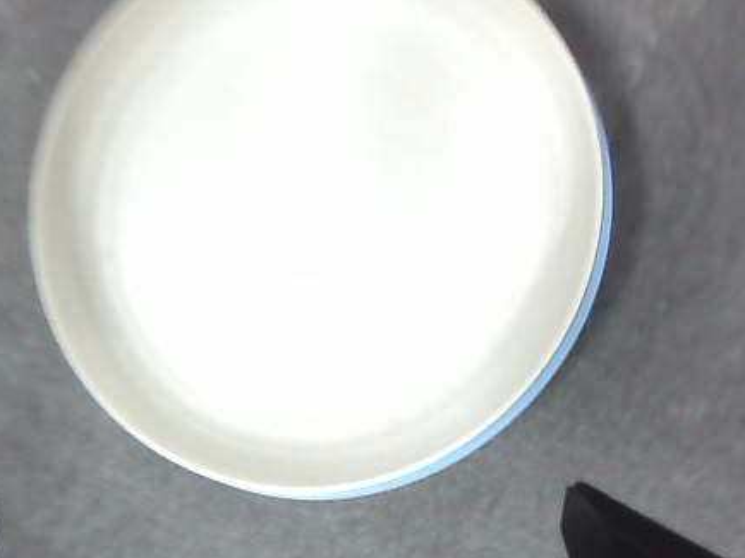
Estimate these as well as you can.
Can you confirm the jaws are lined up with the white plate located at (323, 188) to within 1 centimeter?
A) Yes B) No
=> B
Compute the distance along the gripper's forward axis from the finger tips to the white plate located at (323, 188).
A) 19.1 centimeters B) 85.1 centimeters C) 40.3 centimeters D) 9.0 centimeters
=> A
